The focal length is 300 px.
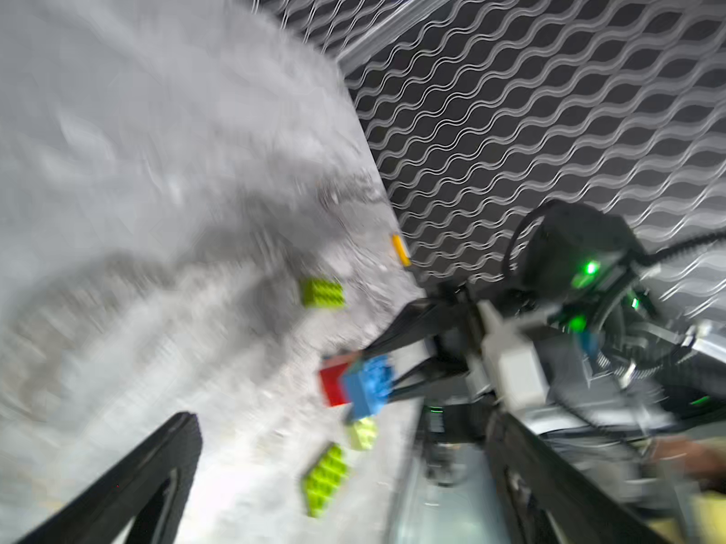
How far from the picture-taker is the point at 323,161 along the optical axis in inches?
21.01

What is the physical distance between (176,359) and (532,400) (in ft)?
0.823

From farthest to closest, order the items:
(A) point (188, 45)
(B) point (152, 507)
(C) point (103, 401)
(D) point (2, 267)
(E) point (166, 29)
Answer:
(A) point (188, 45) > (E) point (166, 29) > (C) point (103, 401) > (D) point (2, 267) > (B) point (152, 507)

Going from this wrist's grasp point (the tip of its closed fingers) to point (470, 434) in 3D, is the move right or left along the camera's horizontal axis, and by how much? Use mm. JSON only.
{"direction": "right", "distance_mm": 201}

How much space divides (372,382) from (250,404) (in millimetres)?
111

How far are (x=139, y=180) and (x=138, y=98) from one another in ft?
0.252

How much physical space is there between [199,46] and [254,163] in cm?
13.8

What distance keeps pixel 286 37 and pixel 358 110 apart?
32.1 cm

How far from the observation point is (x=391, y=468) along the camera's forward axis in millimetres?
448

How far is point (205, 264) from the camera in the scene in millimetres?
268

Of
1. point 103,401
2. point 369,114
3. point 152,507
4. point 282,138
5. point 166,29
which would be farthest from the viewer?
point 369,114

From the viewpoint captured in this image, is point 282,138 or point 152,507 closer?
point 152,507

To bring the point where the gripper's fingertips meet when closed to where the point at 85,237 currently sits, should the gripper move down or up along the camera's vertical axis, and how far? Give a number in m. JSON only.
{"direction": "up", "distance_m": 0.067}

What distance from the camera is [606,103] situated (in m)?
0.638

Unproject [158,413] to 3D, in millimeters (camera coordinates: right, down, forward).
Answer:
(-142, 91, 206)

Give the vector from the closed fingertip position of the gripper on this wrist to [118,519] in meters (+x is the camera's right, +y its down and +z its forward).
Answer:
(-0.045, 0.003, -0.034)

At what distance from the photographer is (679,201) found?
0.640m

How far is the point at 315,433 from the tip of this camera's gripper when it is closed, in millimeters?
269

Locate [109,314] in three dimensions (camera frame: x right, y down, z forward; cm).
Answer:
(-16.9, 2.6, 19.4)

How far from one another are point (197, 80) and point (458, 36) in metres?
0.641

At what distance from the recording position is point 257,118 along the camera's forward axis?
39.9cm

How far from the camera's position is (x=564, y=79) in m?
0.653

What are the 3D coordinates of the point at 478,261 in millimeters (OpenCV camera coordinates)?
(298, -29, 813)

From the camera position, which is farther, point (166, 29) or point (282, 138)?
point (282, 138)

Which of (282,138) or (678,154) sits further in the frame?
(678,154)

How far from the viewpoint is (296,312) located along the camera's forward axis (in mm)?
360

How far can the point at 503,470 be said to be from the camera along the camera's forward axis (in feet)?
0.307
